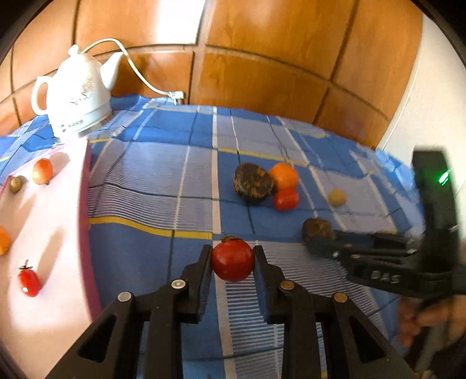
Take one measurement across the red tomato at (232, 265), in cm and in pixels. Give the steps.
True size ≈ 3.0 cm
Opposite edges: (232, 235), (232, 282)
Apparent size = 282 - 235 = 47 px
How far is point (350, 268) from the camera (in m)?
0.10
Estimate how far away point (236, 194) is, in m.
0.21
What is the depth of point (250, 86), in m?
0.40
